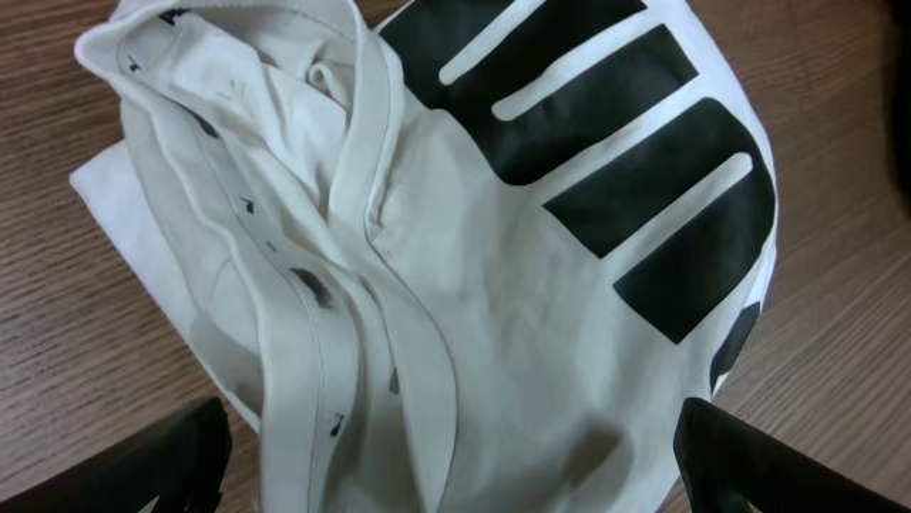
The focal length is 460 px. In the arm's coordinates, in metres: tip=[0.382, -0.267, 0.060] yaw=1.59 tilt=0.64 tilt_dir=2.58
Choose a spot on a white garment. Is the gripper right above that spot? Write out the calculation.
White garment: pixel (385, 241)
Spot straight below the gripper: (374, 366)
Offset right in the image ~ -0.005 m (measured parallel to the ground, though from here the point appears right of the landing spot)
Offset up in the image ~ 0.040 m
Image right, in the arm's axes = (cos(yaw), sin(yaw)) = (cos(1.59), sin(1.59)) = (-0.019, 1.000)
Image up, in the arm's axes = (-sin(yaw), cos(yaw)) = (-1.000, -0.019)
Move = offset right * image right + offset up * image up = -0.005 * (-0.019, 1.000) + 0.040 * (-1.000, -0.019) = (-0.040, -0.006) m
Target = tip + move = (0.382, -0.267) + (-0.040, -0.006) = (0.342, -0.273) m
Distance to move = sqrt((-0.040)**2 + (-0.006)**2) = 0.040 m
Lined up (within 0.02 m)? 0.040 >= 0.02, so no
